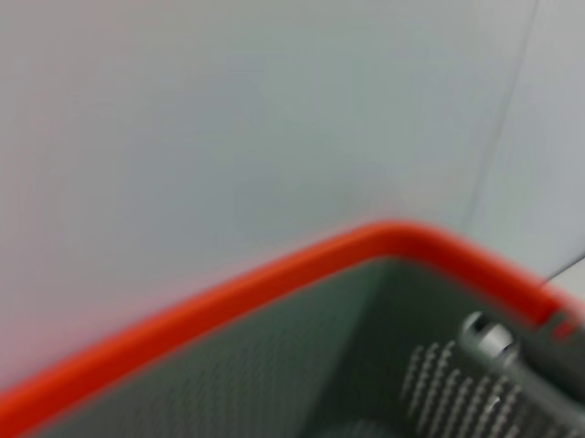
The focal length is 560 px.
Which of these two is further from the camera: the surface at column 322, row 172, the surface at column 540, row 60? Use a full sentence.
Of the surface at column 322, row 172 and the surface at column 540, row 60, the camera is farther from the surface at column 540, row 60.
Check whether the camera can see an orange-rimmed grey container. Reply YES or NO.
YES
